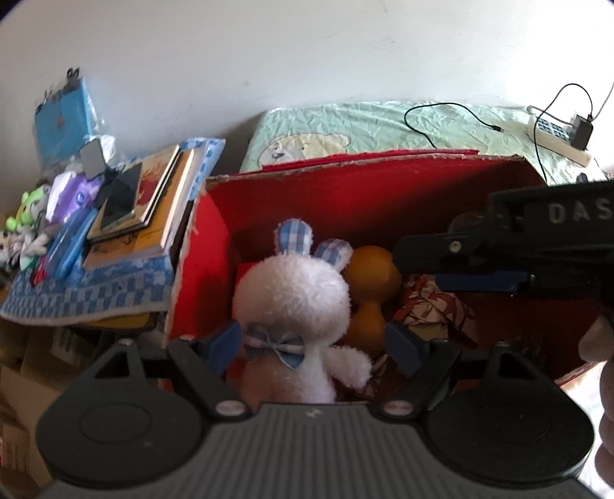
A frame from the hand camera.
The z-distance from the camera to the spot at [117, 450] is 1.4 inches.
Between the spot at [132, 110] and the spot at [369, 177], the nearer to the camera turns out to be the spot at [369, 177].
The camera sees the spot at [324, 361] at a depth of 6.4 inches.
